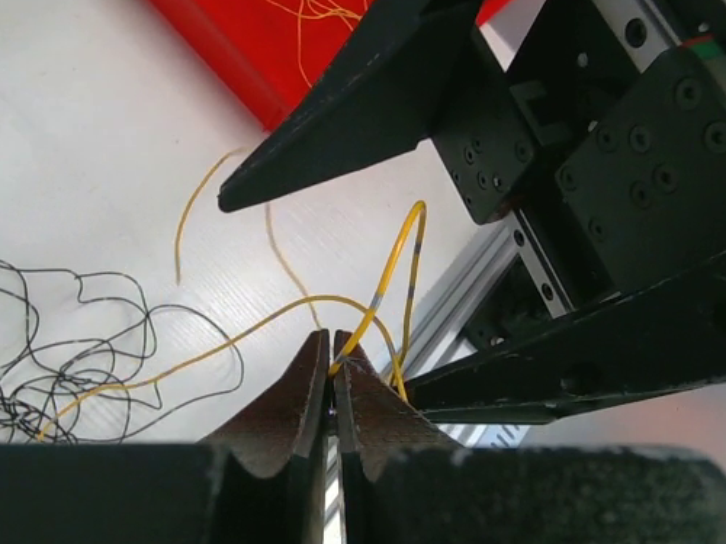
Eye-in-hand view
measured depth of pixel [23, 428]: 378 mm
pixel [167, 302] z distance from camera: 450 mm
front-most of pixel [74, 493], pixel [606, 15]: pixel [74, 493]
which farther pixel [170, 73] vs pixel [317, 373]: pixel [170, 73]
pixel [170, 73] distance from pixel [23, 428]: 323 mm
